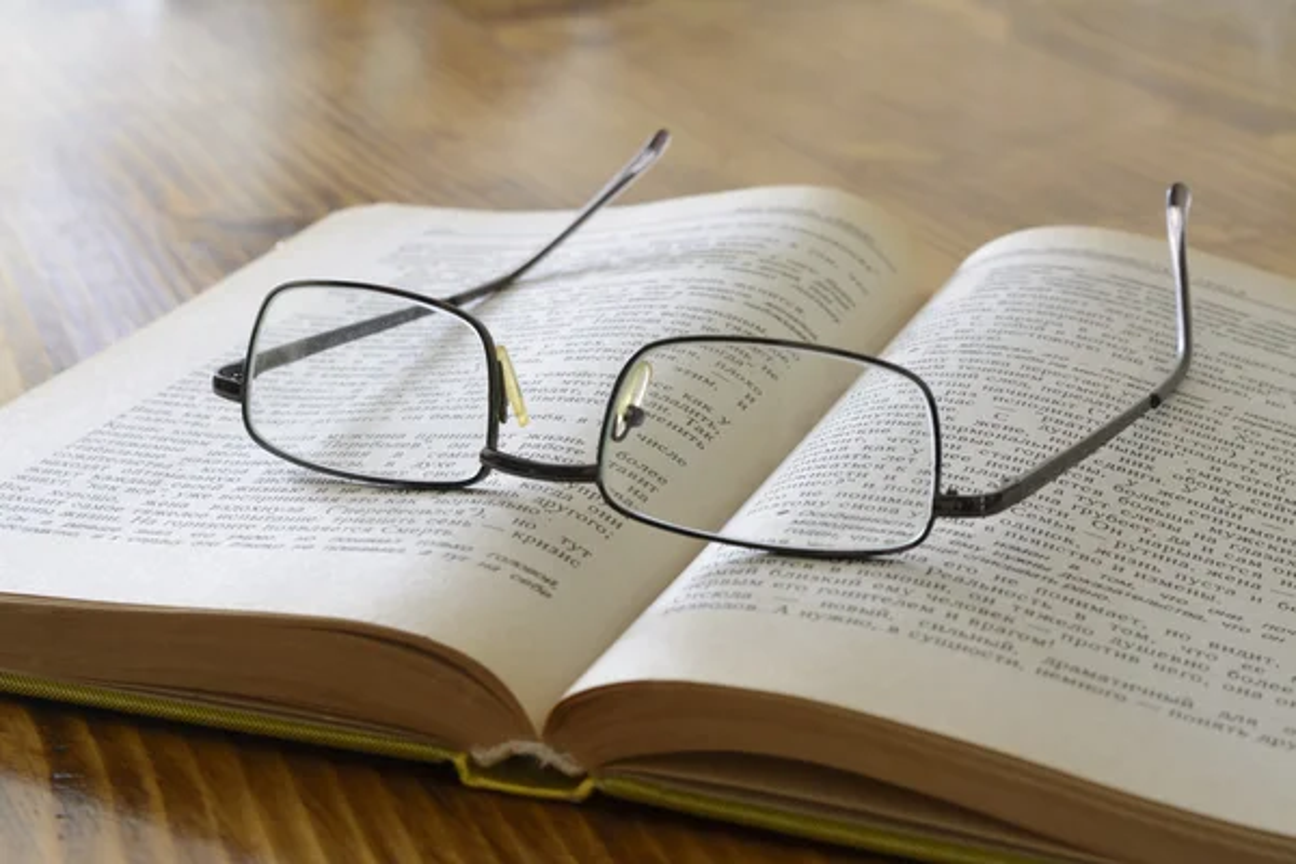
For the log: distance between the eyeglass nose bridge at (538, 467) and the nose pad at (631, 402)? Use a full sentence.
The straight-line distance between the eyeglass nose bridge at (538, 467) and the nose pad at (631, 402) is 2.1 centimetres.
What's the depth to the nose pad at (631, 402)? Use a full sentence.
The distance from the camera to the nose pad at (631, 402) is 41.5 centimetres.
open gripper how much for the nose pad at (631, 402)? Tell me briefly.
The nose pad at (631, 402) is roughly 0.6 centimetres across.
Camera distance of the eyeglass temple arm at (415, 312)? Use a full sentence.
Along the camera's viewing axis, the eyeglass temple arm at (415, 312) is 46.2 centimetres out.
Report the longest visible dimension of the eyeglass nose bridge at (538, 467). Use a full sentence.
In the real world, the longest dimension of the eyeglass nose bridge at (538, 467) is about 1.9 centimetres.
